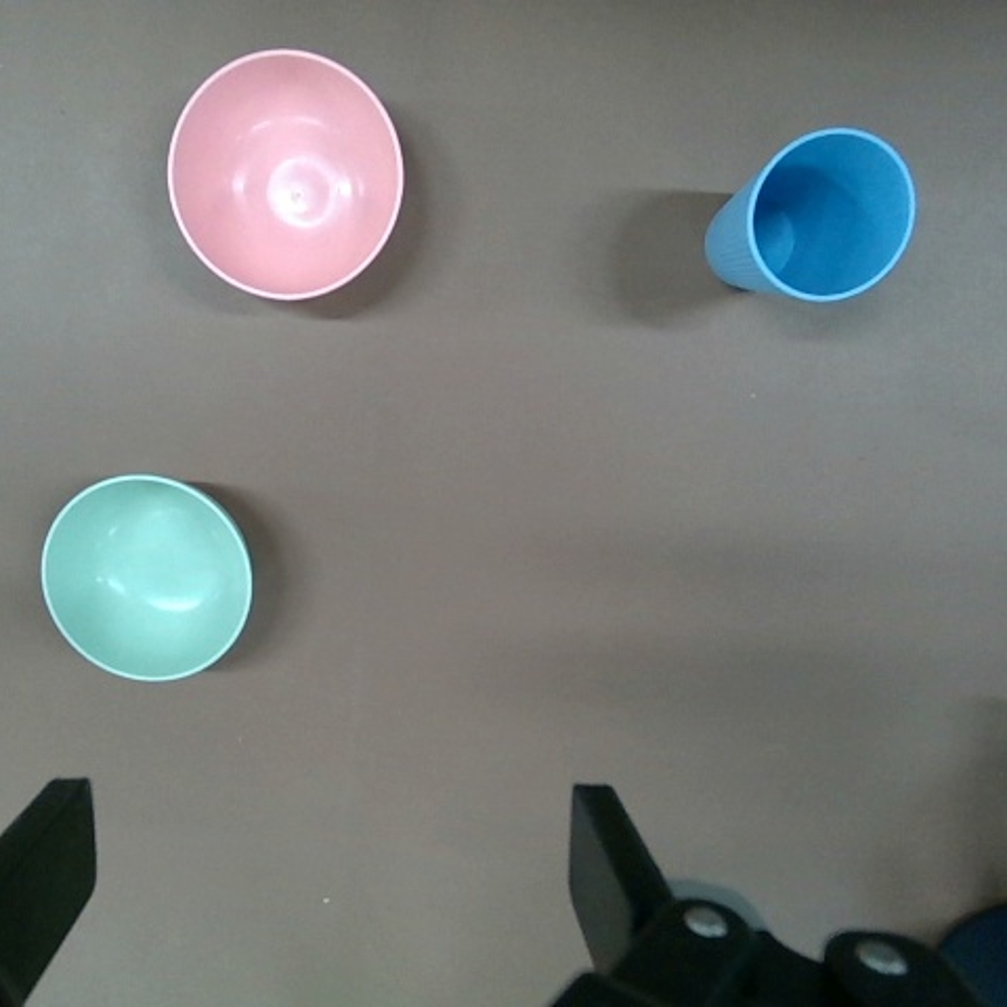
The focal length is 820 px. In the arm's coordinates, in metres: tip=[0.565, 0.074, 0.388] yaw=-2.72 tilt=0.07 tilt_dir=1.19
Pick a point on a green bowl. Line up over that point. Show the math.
Green bowl: pixel (147, 571)
Where the gripper would land: (402, 499)
Offset right in the picture ~ -0.177 m
Offset up in the picture ~ -0.050 m
Picture right, in the arm's axes = (cos(yaw), sin(yaw)) = (cos(-2.72), sin(-2.72)) = (-0.912, -0.409)
Picture up, in the arm's axes = (-sin(yaw), cos(yaw)) = (0.409, -0.912)
Move = offset right * picture right + offset up * picture up = -0.177 * (-0.912, -0.409) + (-0.050) * (0.409, -0.912) = (0.141, 0.118) m
New position = tip + move = (0.565, 0.074) + (0.141, 0.118) = (0.706, 0.192) m
Distance to move = sqrt(0.141**2 + 0.118**2) = 0.184 m
Lined up already (within 0.02 m)? 0.184 >= 0.02, so no
